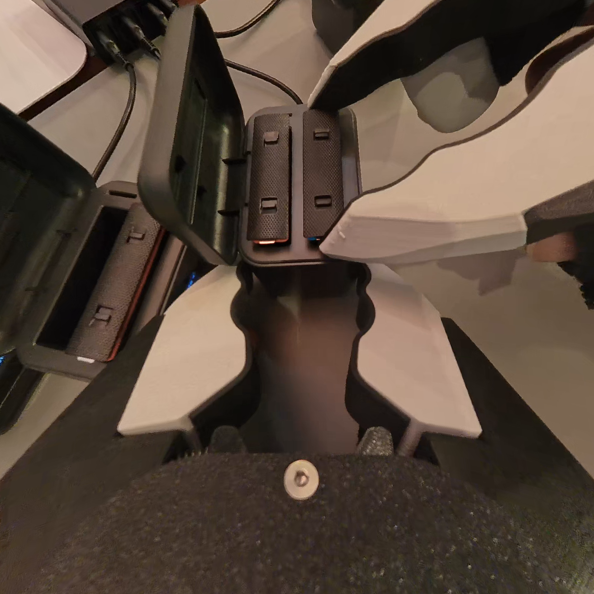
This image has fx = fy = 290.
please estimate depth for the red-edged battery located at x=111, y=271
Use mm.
approx. 102 mm
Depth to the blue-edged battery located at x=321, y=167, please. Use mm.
approx. 104 mm
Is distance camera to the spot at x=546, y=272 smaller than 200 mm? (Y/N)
Y
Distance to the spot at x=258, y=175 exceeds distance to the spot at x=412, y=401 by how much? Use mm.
approx. 39 mm
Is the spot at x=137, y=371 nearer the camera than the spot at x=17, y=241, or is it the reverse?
the spot at x=137, y=371
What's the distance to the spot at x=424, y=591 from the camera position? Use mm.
approx. 40 mm
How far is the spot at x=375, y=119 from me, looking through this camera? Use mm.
approx. 177 mm
